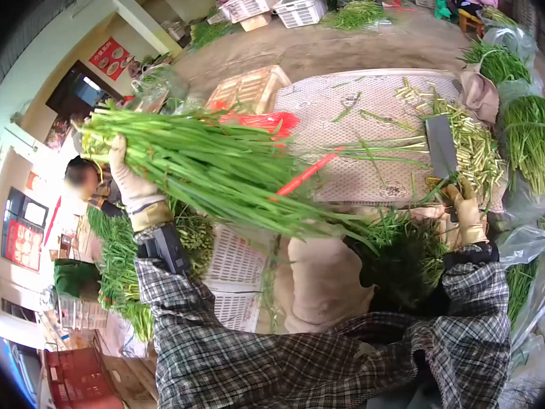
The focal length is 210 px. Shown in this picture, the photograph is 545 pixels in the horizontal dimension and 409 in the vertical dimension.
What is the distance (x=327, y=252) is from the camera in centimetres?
42.5

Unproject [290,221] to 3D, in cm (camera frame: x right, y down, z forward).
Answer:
(2.9, 2.7, 34.3)

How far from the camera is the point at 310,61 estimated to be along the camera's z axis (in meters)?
1.251

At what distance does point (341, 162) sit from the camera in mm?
507

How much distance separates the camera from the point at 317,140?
0.564 meters

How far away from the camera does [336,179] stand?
0.498 meters

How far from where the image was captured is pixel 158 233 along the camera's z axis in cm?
26.1

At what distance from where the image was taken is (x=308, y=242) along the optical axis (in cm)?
42.8

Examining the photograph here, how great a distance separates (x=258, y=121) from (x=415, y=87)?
1.801 feet

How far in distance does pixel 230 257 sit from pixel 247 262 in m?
0.109

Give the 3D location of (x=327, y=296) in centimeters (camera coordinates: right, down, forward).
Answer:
(11.6, 19.7, 40.8)

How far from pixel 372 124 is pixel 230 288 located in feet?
2.320

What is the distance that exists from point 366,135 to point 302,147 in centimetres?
18.6

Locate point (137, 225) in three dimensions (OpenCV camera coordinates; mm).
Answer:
(-208, 32, 274)

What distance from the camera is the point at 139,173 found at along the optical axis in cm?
26.0

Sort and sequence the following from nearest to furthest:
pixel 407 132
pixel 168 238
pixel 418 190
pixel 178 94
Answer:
pixel 168 238, pixel 418 190, pixel 407 132, pixel 178 94

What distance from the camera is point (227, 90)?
91.0cm

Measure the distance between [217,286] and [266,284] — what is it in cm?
28.2

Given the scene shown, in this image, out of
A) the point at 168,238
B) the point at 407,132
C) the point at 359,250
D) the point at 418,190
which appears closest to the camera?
the point at 168,238

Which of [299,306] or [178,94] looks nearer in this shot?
[299,306]

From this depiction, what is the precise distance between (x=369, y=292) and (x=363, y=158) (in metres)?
0.348

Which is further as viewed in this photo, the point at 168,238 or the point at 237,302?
the point at 237,302
